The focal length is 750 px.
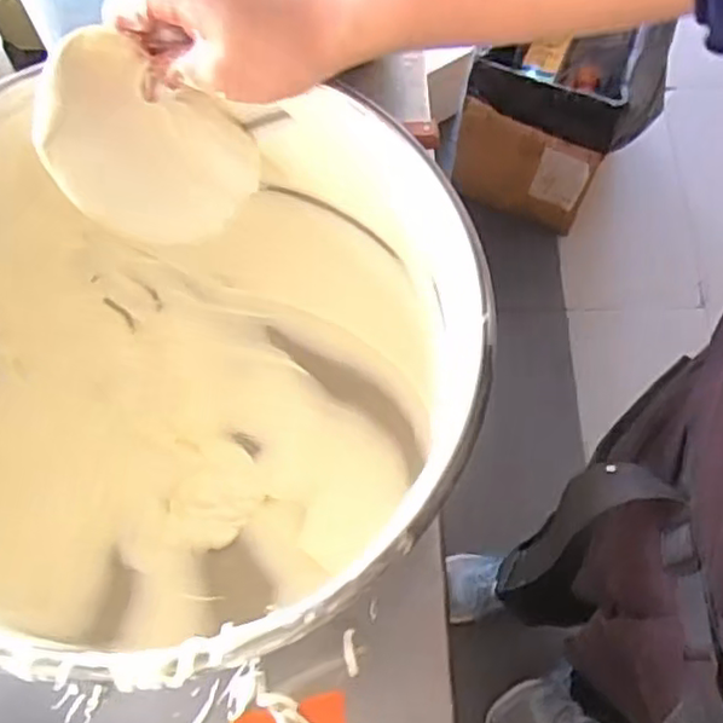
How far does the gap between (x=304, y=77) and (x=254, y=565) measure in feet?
1.233

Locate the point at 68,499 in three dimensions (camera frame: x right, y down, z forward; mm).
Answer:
(-237, 112, 603)

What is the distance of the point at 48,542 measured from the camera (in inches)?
22.51

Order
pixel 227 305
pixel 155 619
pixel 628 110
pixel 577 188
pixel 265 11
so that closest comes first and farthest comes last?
pixel 265 11
pixel 155 619
pixel 227 305
pixel 628 110
pixel 577 188

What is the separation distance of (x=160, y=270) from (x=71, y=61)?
24.9cm

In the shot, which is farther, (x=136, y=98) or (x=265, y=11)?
(x=136, y=98)

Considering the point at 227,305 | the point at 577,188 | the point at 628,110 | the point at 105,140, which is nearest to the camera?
the point at 105,140

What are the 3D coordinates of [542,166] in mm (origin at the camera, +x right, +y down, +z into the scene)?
(381, -411, 1598)

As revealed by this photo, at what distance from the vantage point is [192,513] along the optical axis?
0.636 m

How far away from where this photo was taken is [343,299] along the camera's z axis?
64.7 cm

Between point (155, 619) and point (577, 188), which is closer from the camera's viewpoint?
point (155, 619)

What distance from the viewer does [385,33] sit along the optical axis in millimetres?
405

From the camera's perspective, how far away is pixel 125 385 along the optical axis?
660mm

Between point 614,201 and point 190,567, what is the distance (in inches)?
53.52

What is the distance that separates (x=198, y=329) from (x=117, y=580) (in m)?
0.226

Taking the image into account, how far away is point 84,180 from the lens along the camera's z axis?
447 mm

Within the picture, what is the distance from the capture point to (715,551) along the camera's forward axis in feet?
1.035

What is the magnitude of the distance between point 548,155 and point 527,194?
0.143 meters

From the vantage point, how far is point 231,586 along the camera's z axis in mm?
590

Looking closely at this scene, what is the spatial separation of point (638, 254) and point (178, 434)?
1368mm

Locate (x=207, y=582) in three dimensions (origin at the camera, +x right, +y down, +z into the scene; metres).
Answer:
(-0.123, 0.176, 0.597)

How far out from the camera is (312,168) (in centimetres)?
52.7

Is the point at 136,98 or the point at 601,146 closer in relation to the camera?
the point at 136,98
